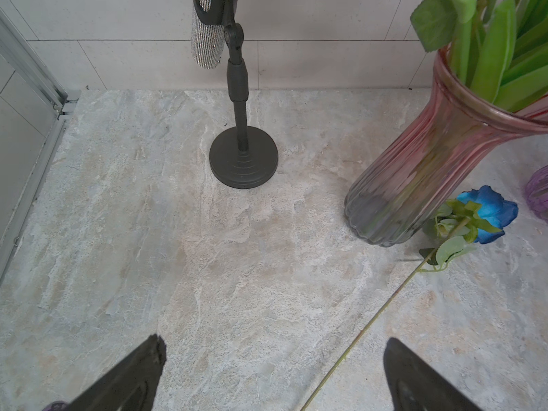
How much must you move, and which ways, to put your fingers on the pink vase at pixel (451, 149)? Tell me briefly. I'd say 5.9in right, 1.8in up and 5.3in forward.
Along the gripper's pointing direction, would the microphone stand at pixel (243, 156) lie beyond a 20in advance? Nope.
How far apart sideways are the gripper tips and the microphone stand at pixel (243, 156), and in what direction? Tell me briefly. Maybe 1.9in left.
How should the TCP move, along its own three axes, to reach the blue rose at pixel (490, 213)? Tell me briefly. It's 11.3in right, 1.9in down and 8.2in forward.
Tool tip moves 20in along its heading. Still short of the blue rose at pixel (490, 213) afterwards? Nope.
